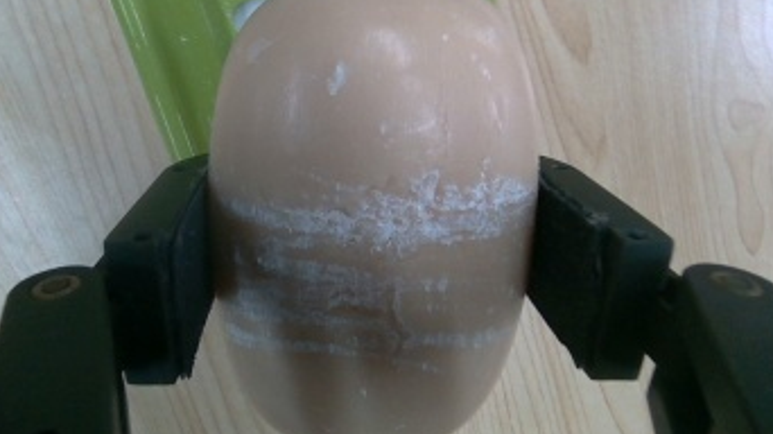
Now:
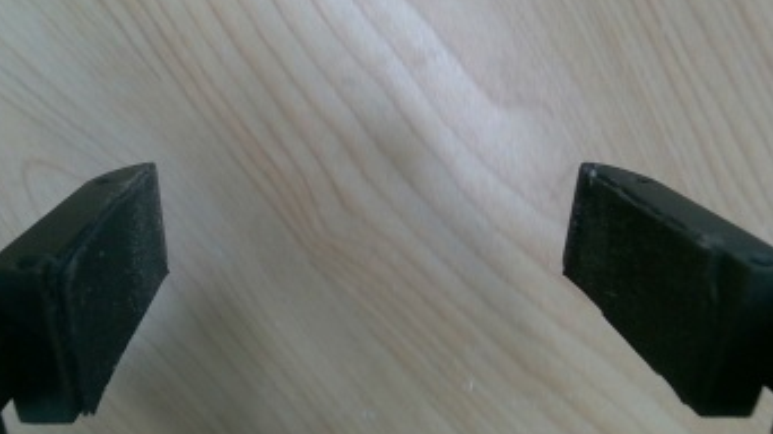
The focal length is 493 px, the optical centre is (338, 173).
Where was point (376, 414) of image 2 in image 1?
out of view
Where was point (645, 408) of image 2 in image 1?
out of view
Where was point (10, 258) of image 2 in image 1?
on the gripper
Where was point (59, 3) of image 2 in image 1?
hidden
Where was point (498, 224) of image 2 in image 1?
out of view
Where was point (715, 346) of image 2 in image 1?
on the gripper
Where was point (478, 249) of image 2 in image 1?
out of view
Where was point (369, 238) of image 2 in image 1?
out of view
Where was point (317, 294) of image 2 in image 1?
out of view
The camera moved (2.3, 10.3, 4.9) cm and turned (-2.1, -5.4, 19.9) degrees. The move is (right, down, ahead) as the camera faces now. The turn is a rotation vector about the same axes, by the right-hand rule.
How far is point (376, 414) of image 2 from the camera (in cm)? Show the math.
In image 1: out of view, so can't triangulate
Depth by eye ≈ 16.6 cm
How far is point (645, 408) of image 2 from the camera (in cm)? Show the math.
In image 1: out of view, so can't triangulate
Depth by eye ≈ 17.8 cm
